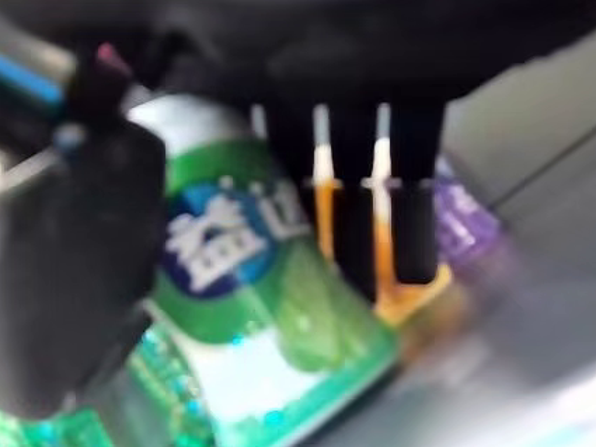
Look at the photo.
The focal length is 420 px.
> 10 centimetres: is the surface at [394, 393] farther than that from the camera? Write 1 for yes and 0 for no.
0
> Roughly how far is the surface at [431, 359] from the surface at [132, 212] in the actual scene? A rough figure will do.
around 6 centimetres
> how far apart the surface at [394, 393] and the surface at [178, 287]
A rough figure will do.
around 4 centimetres
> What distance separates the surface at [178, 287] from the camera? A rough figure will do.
around 8 centimetres
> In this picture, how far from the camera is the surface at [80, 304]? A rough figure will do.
around 7 centimetres
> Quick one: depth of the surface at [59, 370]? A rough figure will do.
around 7 centimetres
